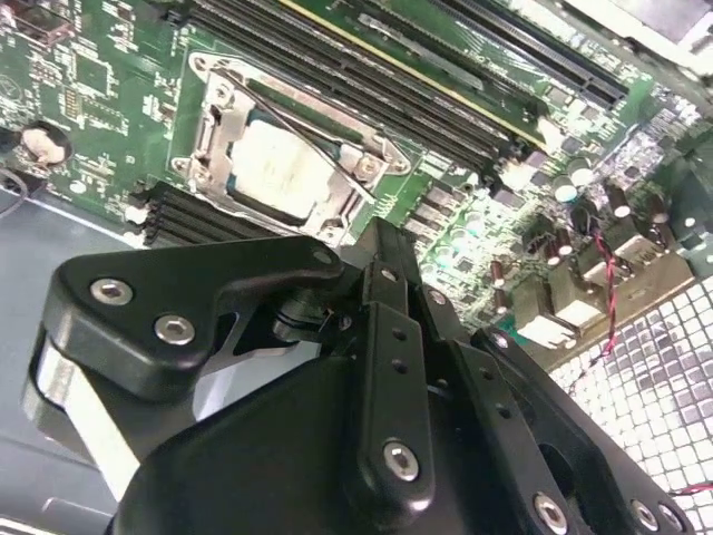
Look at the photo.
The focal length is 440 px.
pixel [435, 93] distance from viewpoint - 17 cm
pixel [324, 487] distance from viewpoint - 6 cm
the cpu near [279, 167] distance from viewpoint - 20 cm
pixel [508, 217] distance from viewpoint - 21 cm
